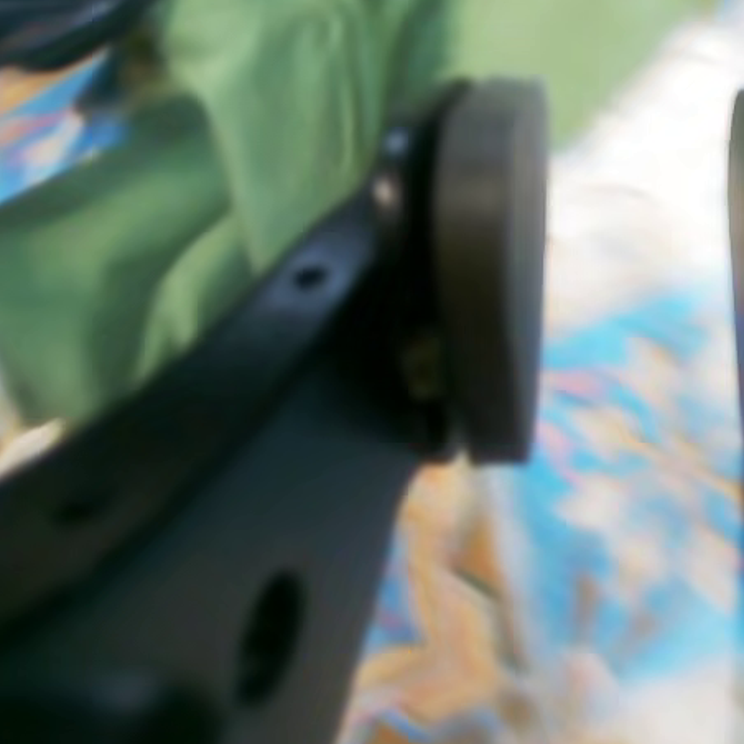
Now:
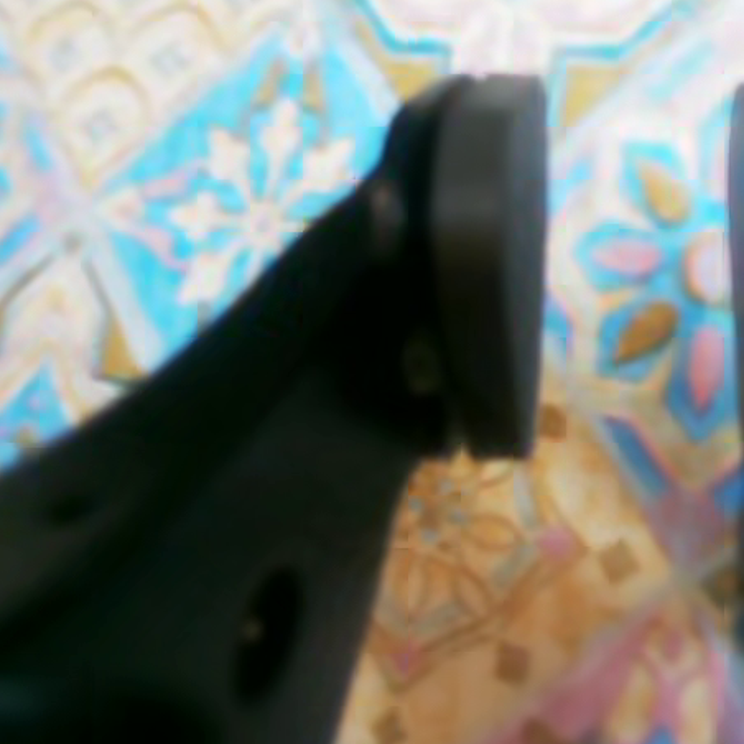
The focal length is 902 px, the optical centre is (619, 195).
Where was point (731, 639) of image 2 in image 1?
out of view
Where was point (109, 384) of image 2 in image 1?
[473, 579]
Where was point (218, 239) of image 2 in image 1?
[633, 464]
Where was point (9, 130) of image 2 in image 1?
hidden
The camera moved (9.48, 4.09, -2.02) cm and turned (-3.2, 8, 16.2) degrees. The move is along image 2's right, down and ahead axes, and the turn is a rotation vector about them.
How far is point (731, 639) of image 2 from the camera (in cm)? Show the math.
Match in image 1: out of view, so can't triangulate
Estimated depth ≈ 18.3 cm
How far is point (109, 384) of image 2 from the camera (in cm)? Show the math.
Match in image 1: (473, 579)
Lens distortion: small
With the camera's turn undone = (473, 579) rotated by (3.2, -8, -16.2) degrees = (455, 573)
Disparity in x = 455 - 109 = 346 px
Pixels from centre = 455 - 619 = -164 px
Depth = (focal length * move right - pixels from centre * move ahead) / disparity = (902 * 9.48 - (-164) * (-2.02)) / 346 = (8550.96 - 331.28) / 346 = 8219.68 / 346 = 23.8 cm
